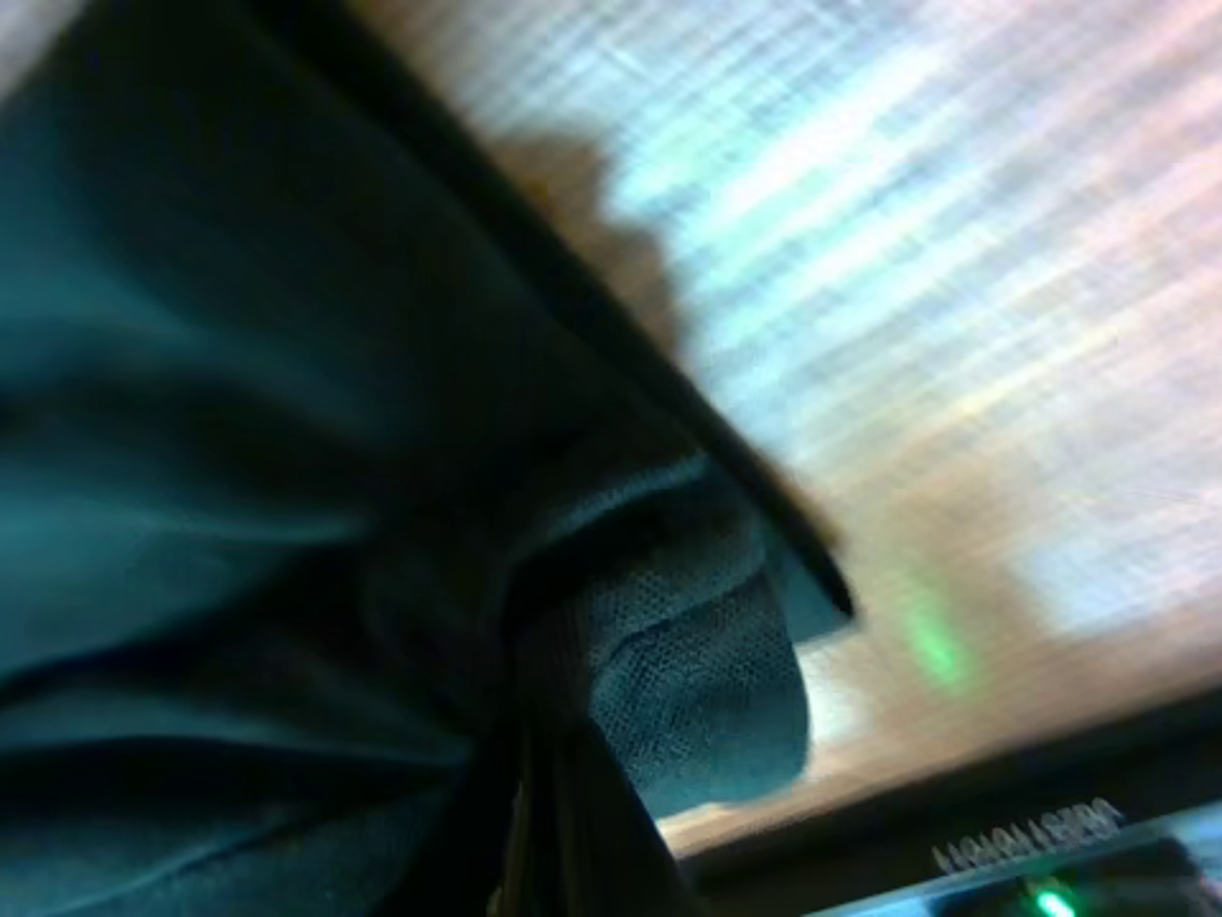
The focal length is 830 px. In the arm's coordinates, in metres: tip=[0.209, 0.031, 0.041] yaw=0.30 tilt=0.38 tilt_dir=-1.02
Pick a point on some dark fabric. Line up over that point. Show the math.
Dark fabric: at (210, 492)
Going straight down, the gripper lands at: (516, 525)
Error right in the image ≈ -0.045 m
Error up in the image ≈ 0.001 m
Image right, in the arm's axes = (cos(yaw), sin(yaw)) = (cos(0.30), sin(0.30)) = (0.955, 0.296)
Image up, in the arm's axes = (-sin(yaw), cos(yaw)) = (-0.296, 0.955)
Move = error right × image right + error up × image up = -0.045 × (0.955, 0.296) + 0.001 × (-0.296, 0.955) = (-0.043, -0.012) m
Goal = tip + move = (0.209, 0.031) + (-0.043, -0.012) = (0.166, 0.019) m
Length of the move = √((-0.043)² + (-0.012)²) = 0.045 m
Lined up before the move (within 0.02 m)? 0.045 ≥ 0.02, so no
